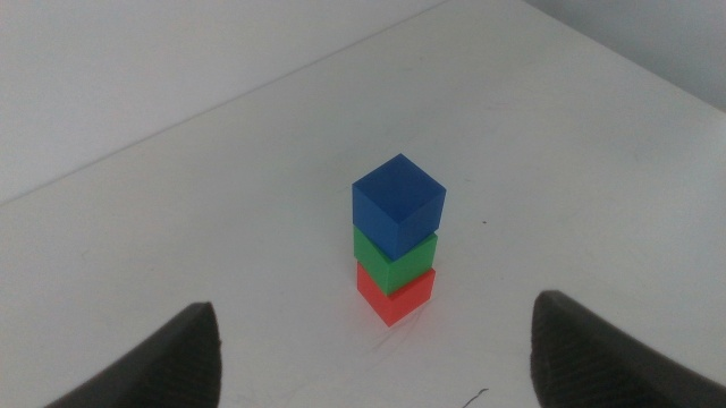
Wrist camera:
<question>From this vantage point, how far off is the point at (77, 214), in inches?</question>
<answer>Depth: 22.6 inches.</answer>
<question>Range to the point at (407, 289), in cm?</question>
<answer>It's 44.1 centimeters away.</answer>
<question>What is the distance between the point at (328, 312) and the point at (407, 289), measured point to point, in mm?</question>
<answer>93 millimeters or so.</answer>
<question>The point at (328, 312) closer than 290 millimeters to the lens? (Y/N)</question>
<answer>N</answer>
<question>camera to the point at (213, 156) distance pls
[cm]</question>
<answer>Somewhere near 62.2 centimeters.</answer>
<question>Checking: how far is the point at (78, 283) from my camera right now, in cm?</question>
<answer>It's roughly 51.8 centimeters from the lens.</answer>
